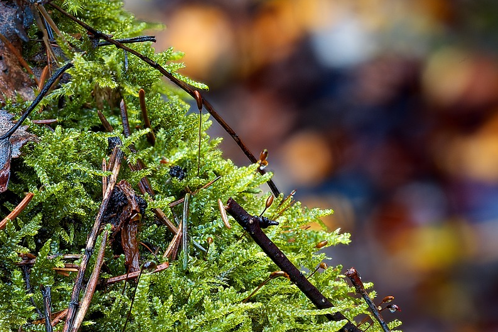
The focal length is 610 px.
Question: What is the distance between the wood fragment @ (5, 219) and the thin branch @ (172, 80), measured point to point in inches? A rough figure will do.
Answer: Roughly 2 in.

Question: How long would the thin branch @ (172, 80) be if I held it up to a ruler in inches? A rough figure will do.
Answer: Roughly 3 in.

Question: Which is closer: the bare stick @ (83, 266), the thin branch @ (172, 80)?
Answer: The bare stick.

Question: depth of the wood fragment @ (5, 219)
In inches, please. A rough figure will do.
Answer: Roughly 6 in.

